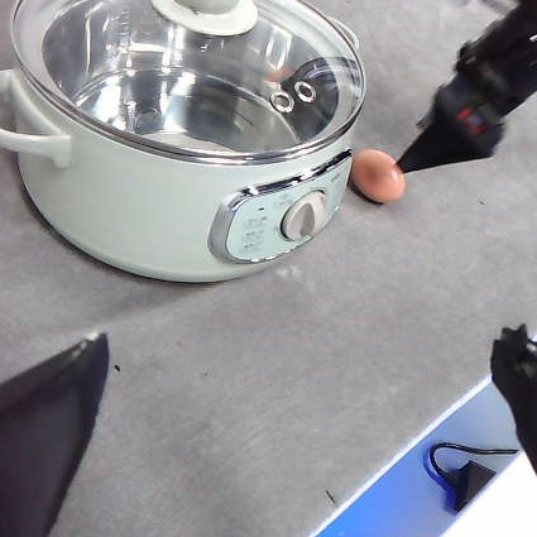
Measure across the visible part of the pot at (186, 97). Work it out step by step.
Real size ≈ 24.5 cm
Edge pixels: (13, 15), (334, 211)
Size in the image = √((334 − 13)² + (211 − 15)²) = 376 px
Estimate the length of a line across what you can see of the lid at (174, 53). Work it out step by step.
Real size ≈ 23.8 cm
Edge pixels: (16, 49), (358, 59)
Size in the image = √((358 − 16)² + (59 − 49)²) = 342 px
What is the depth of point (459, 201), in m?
0.588
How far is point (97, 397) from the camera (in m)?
0.124
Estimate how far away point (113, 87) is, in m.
0.467
